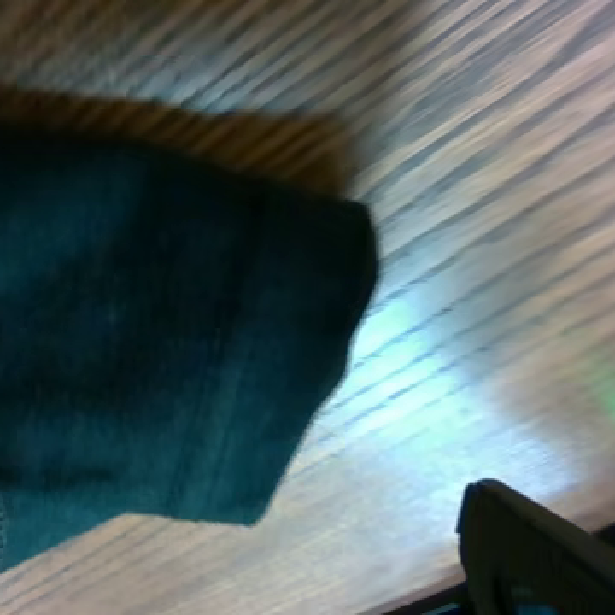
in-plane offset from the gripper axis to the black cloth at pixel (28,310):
Left by 3.1 centimetres / up by 3.5 centimetres
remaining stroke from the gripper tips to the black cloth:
0.5 centimetres
